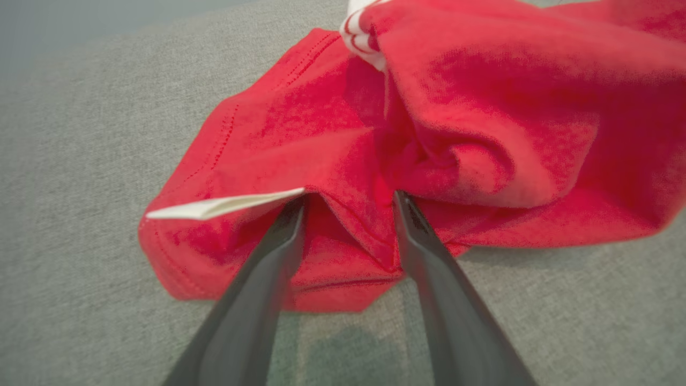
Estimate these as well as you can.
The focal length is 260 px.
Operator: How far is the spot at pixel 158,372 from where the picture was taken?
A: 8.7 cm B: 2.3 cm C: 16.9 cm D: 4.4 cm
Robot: A
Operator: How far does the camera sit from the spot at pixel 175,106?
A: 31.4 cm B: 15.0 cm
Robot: B
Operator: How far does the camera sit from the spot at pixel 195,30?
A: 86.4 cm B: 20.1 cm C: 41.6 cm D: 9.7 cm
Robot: B
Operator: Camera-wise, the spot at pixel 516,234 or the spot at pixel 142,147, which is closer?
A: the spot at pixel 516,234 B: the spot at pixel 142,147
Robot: A
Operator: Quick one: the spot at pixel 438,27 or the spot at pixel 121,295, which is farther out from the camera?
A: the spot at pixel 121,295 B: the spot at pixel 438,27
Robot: A
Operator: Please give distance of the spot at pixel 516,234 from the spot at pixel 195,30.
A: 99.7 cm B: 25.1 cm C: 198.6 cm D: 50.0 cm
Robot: B
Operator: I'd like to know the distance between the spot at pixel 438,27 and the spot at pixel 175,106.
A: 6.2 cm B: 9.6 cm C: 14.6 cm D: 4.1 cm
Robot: C
